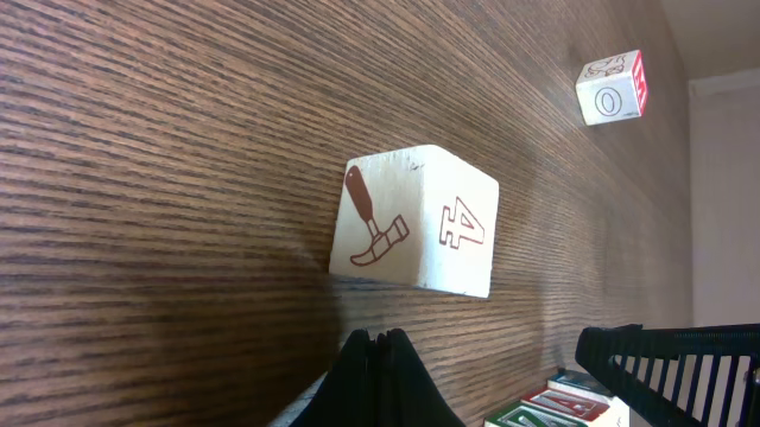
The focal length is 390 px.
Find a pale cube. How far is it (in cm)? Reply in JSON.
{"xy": [416, 224], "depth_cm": 7.9}
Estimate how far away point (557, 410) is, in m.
0.162
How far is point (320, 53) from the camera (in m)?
0.098
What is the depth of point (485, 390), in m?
0.151
